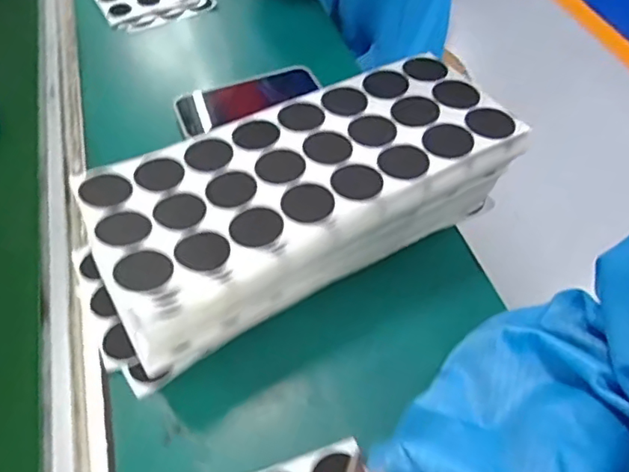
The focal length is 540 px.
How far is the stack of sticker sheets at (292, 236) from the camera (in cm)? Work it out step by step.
Endpoints: (114, 308), (491, 98)
True size ≈ 32.7 cm
Apparent size = sqrt((491 - 114)^2 + (308 - 98)^2) = 432 px
Depth = focal length * true size / apparent size = 540 * 32.7 / 432 = 40.9 cm
